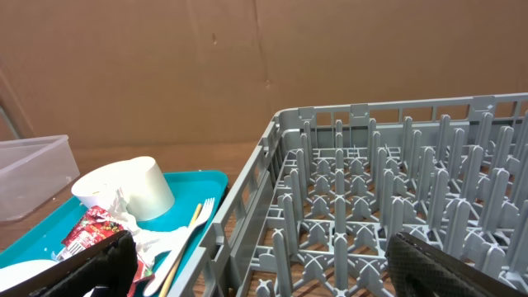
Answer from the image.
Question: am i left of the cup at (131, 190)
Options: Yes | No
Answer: No

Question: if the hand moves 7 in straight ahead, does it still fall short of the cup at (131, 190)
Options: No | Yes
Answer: Yes

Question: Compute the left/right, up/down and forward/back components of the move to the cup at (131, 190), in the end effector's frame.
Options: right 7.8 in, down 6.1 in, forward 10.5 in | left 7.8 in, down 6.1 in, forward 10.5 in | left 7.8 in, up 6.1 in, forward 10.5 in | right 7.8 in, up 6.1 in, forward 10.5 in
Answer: left 7.8 in, down 6.1 in, forward 10.5 in

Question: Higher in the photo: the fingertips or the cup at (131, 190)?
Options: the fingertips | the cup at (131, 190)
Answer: the cup at (131, 190)

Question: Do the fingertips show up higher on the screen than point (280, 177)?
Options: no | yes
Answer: no

